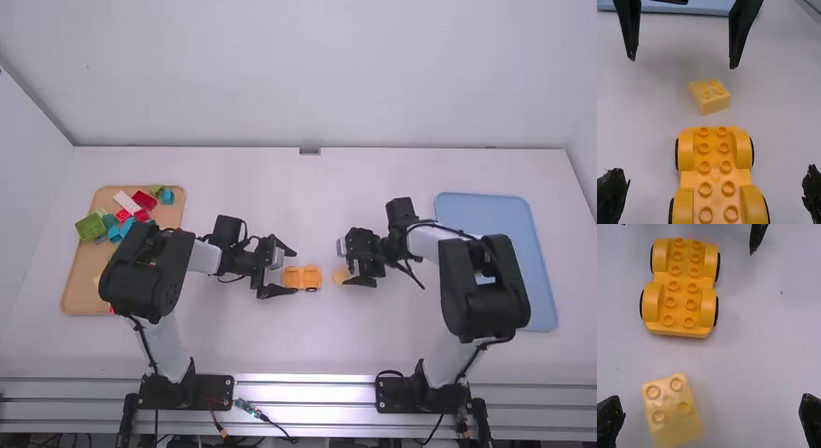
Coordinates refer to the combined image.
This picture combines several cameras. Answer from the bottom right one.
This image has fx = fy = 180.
does the gripper need to shift right to line up with the block at [671, 412]
Answer: No.
Using the camera on my hand, how far up or down is the block at [671, 412] from where I point (cm)?
Answer: down by 2.4
remaining fingertip advance to the block at [671, 412] (cm)? Leave out the unit.
Answer: 1.6
